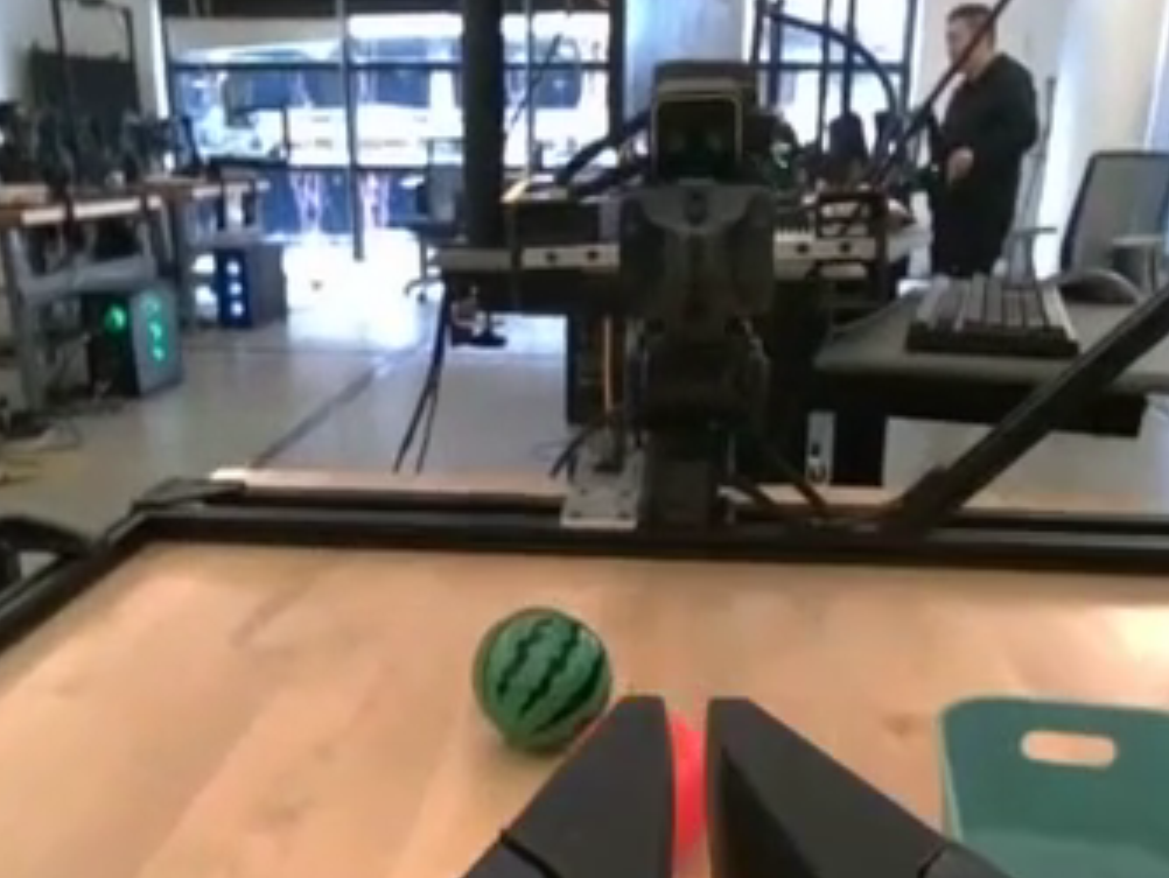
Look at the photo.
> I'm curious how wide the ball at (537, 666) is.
The real-world width of the ball at (537, 666) is close to 6.1cm.
